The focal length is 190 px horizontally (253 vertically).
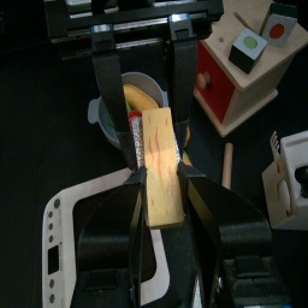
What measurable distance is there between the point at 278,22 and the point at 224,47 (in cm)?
7.2

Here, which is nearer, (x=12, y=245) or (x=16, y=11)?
(x=12, y=245)

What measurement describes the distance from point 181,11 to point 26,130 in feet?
1.16

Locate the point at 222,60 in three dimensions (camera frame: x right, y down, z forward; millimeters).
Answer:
(96, -100, 271)

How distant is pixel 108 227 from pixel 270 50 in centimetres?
30.5

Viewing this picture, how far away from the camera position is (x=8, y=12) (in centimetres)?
50.7

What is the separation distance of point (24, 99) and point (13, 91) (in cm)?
3.4

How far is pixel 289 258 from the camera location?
0.28 meters

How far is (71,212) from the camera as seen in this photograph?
28.7 cm

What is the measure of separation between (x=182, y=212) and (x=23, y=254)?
28.2 centimetres

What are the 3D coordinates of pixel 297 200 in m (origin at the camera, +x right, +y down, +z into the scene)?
(0.162, 0.040, 0.212)

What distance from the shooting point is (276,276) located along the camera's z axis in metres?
0.07

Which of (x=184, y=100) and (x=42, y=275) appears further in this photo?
(x=42, y=275)

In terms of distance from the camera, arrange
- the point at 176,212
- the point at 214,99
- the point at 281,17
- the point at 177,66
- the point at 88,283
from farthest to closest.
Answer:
the point at 214,99 → the point at 281,17 → the point at 177,66 → the point at 176,212 → the point at 88,283

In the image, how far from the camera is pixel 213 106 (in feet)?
1.14

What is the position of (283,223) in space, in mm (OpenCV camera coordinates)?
(184, 75, 268)

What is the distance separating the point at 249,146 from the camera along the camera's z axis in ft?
1.14

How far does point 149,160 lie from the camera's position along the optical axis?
14.1cm

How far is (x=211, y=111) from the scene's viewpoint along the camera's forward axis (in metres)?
0.36

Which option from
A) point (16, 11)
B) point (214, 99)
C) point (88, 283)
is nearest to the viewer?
point (88, 283)

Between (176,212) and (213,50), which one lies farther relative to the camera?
(213,50)

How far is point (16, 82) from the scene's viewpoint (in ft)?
1.37

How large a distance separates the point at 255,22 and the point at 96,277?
1.134 ft
